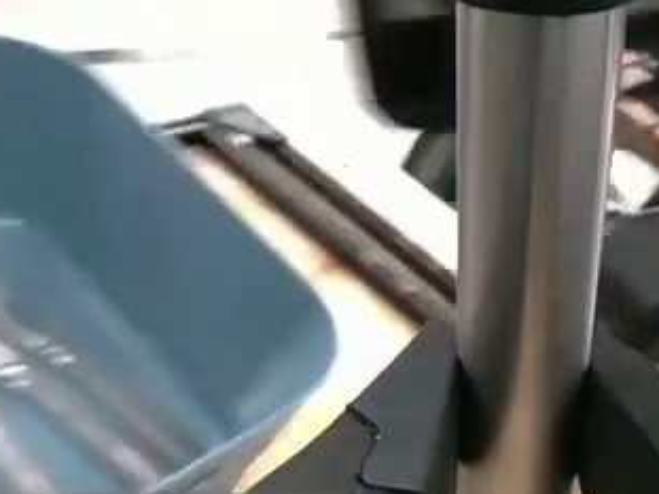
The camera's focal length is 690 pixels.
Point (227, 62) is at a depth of 2.63m.
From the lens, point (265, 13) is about 3.12m away.
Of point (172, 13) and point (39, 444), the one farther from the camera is point (172, 13).
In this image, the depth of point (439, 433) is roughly 0.07m.
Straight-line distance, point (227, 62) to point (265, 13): 0.61m.
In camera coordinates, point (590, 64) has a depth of 0.07m.
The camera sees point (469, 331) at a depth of 0.08m.
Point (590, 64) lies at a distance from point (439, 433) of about 0.04m.
